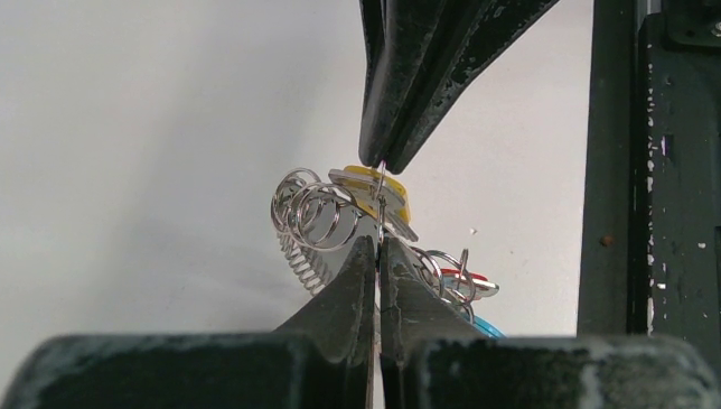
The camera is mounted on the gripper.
<question>Which has more distance from the camera: the surface at column 172, row 130 or the surface at column 664, row 109?</question>
<answer>the surface at column 172, row 130</answer>
<question>Identify the one closer to the camera: the surface at column 104, row 15 or the surface at column 508, row 87.</question>
<answer>the surface at column 508, row 87</answer>
<question>Which is the more distant of the surface at column 625, row 287 and the surface at column 561, row 62?</question>
<answer>the surface at column 561, row 62</answer>
<question>Tell me if the surface at column 437, row 208 is nearer to the camera than 22 inches.</question>
<answer>yes</answer>
